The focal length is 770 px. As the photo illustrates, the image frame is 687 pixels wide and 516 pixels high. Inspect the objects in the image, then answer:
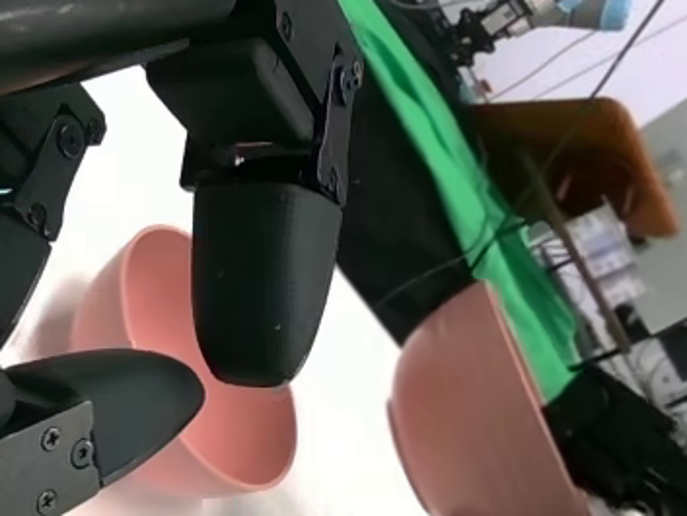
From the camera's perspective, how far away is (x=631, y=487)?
27.5 centimetres

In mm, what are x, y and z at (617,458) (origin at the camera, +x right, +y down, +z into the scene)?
(93, 69, 281)

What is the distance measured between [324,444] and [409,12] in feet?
2.93

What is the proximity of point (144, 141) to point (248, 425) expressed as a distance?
214 millimetres

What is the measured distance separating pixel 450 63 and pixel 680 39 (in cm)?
111.6

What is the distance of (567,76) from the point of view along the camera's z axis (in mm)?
2078

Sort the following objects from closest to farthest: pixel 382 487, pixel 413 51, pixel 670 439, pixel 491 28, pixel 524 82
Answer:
pixel 670 439 < pixel 382 487 < pixel 413 51 < pixel 491 28 < pixel 524 82

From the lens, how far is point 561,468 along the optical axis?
27.4 cm

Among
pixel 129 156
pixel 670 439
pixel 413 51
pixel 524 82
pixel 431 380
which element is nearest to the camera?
pixel 670 439

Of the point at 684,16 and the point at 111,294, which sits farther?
the point at 684,16

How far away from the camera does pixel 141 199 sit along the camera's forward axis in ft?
1.46

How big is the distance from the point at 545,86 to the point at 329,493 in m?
1.78

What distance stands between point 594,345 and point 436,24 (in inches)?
24.27

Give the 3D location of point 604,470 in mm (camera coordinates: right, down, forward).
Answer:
(89, 73, 283)

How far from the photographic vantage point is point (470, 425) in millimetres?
302

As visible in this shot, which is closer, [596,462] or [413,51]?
[596,462]

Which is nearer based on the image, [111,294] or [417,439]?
[111,294]

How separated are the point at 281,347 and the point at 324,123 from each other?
39 millimetres

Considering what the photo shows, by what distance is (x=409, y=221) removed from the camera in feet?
3.18

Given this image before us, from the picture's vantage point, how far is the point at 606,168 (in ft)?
3.82

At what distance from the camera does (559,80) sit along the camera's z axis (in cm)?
208.1

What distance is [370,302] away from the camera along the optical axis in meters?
1.04

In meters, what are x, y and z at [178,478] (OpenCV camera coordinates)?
(-0.062, 0.082, 0.287)
